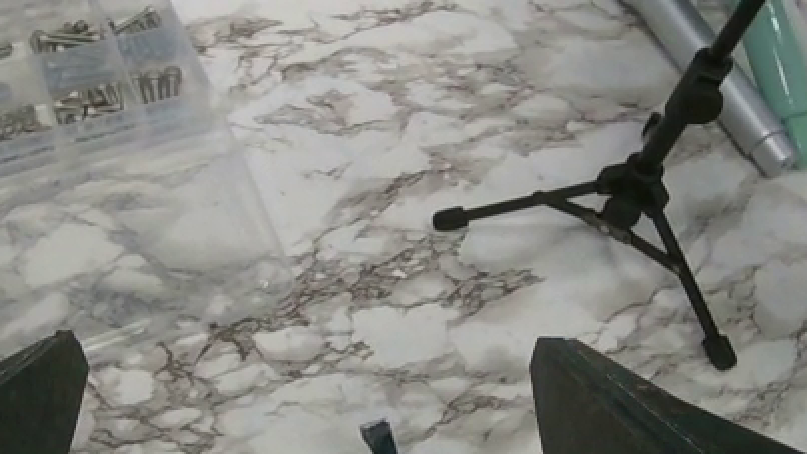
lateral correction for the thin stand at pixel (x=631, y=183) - right by 175 mm
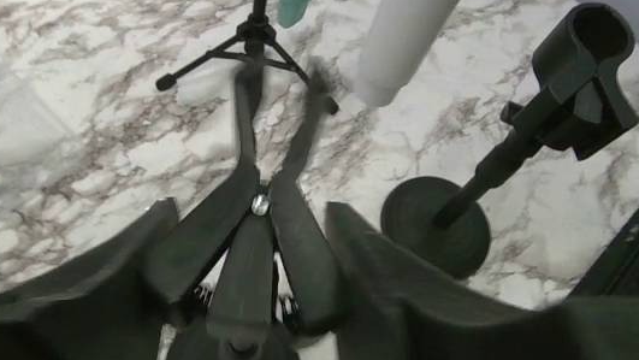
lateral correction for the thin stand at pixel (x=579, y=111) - right by 178 mm
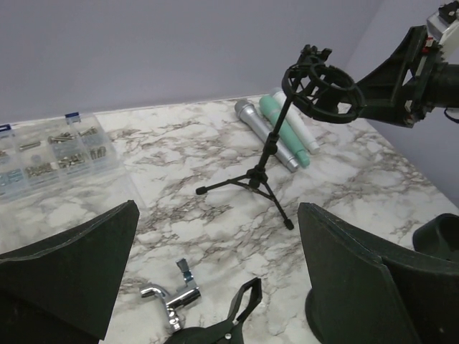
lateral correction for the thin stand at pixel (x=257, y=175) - right by 55 mm
